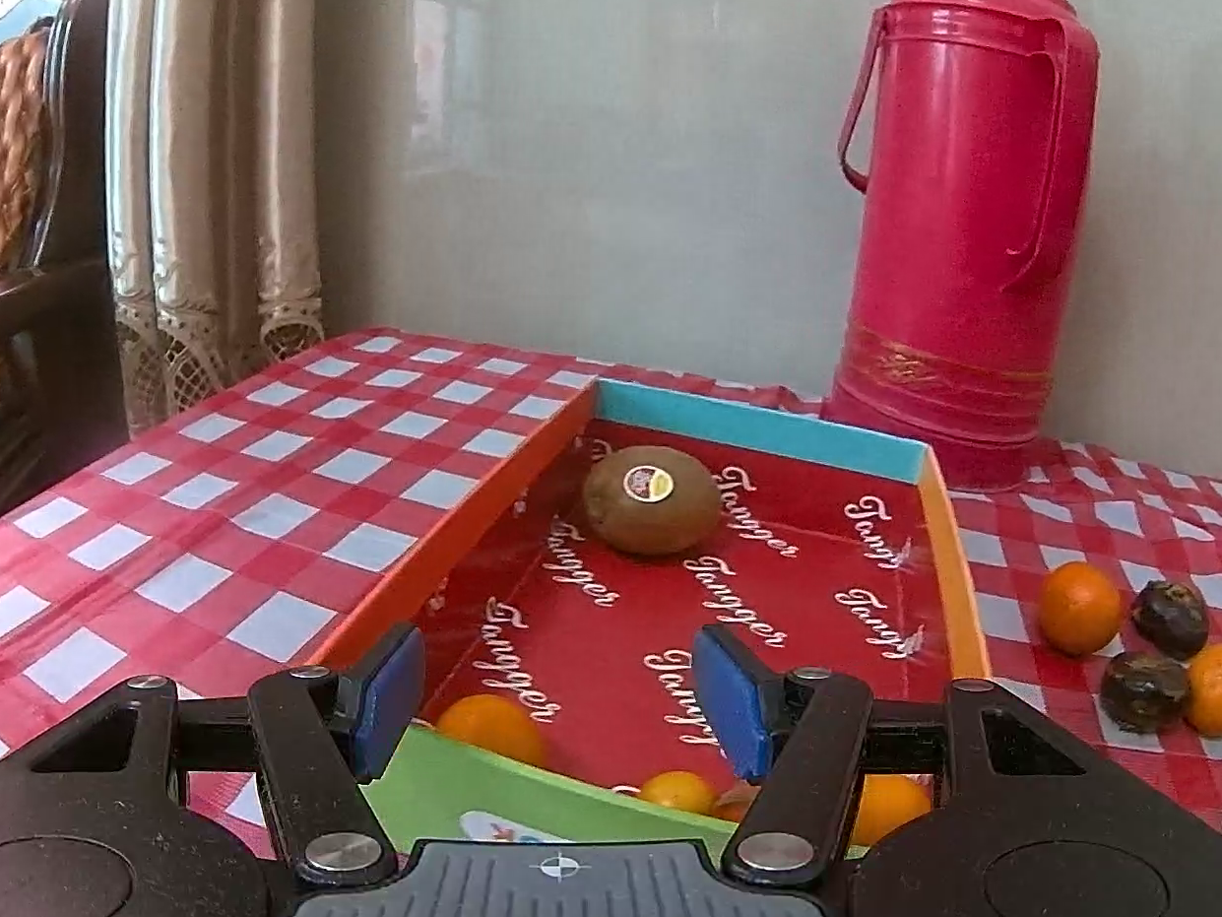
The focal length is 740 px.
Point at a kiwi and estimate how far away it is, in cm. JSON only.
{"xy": [650, 498], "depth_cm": 30.2}
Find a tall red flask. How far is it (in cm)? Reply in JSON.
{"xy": [973, 188], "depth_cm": 34.4}
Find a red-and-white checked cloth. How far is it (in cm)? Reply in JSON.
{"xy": [218, 544], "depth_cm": 31.3}
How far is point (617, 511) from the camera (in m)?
0.308
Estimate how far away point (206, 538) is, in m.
0.316
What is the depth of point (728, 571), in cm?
31.8
